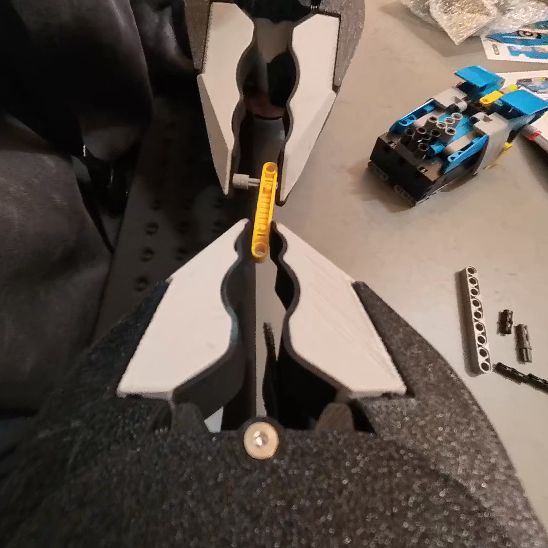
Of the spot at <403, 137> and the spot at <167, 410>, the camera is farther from the spot at <403, 137>.
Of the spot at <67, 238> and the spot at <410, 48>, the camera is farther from the spot at <410, 48>.
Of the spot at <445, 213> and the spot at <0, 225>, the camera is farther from the spot at <445, 213>.
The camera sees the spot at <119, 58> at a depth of 19.3 centimeters.
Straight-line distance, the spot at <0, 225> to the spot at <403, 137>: 24.4 centimeters.
